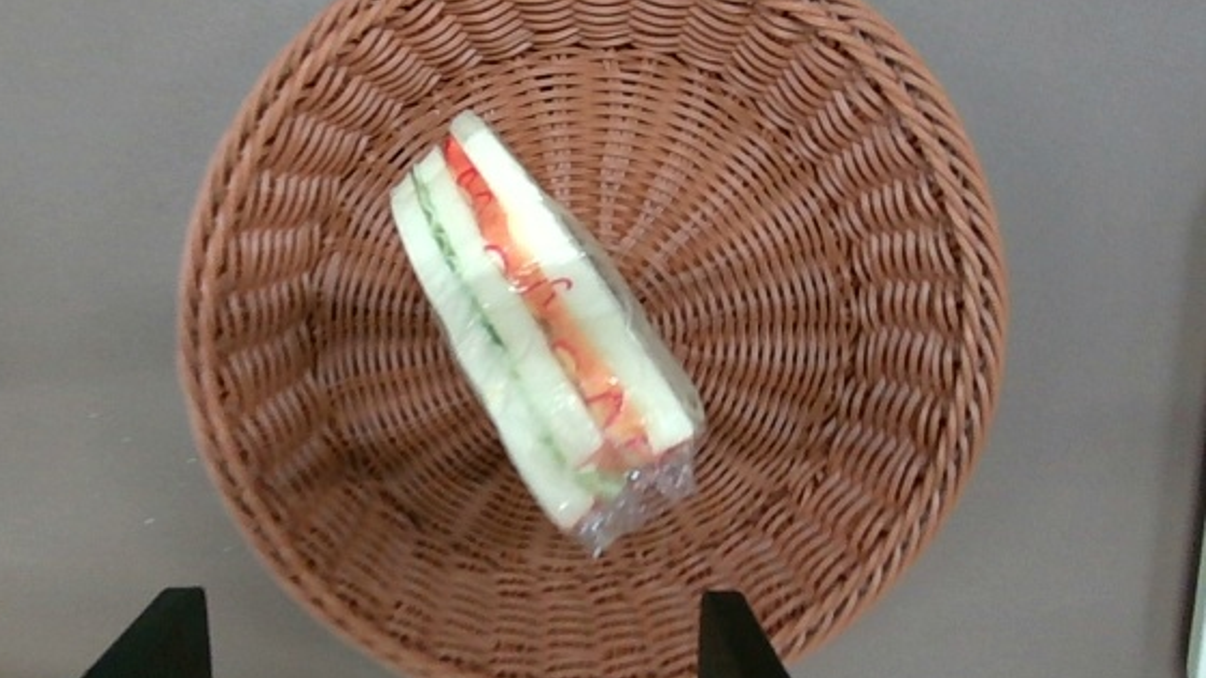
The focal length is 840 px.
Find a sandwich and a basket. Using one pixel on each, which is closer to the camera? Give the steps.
Sandwich: pixel (539, 328), depth ≈ 24.1 cm
Basket: pixel (840, 349), depth ≈ 33.7 cm
Depths: 24.1 < 33.7
Closer to the camera: sandwich
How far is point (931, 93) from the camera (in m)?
0.271
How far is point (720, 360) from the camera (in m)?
0.335
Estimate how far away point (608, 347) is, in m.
0.233
